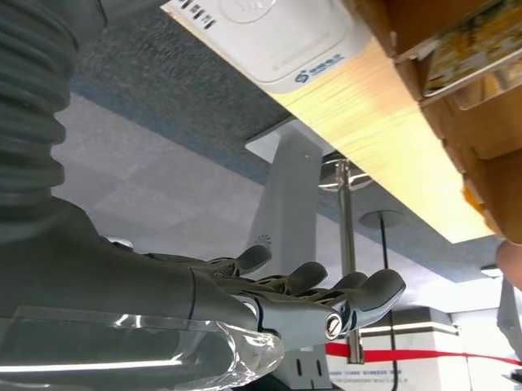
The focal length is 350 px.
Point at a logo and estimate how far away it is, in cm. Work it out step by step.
Location: (304, 75)
Edge pixels: (295, 81), (340, 54)
Size in pixels = √((340 − 295)² + (81 − 54)²) = 52 px
True size ≈ 3.7 cm
Distance from the camera = focal length × true size / size in pixels = 350 × 3.7 / 52 = 24.9 cm
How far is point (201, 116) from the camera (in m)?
1.502
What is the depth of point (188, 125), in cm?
155.9
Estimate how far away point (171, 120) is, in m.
1.538
